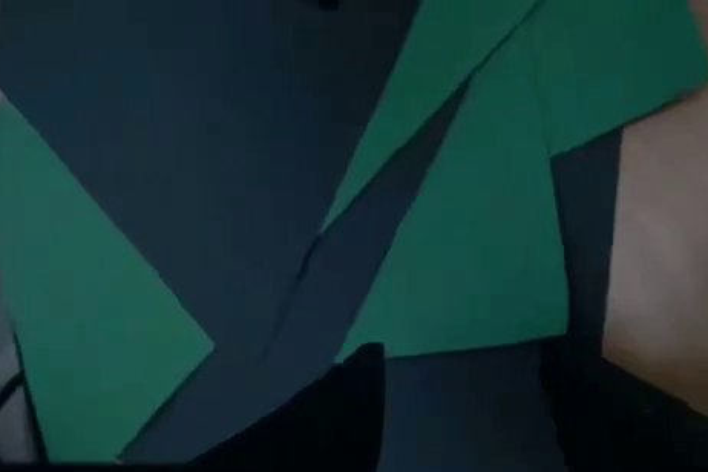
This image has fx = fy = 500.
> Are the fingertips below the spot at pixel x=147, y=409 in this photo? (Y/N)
N
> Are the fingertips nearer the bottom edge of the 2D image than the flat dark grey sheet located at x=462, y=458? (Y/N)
N
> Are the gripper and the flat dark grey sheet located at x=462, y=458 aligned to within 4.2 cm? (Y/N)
Y
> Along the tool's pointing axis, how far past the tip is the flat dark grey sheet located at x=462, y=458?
0.2 in
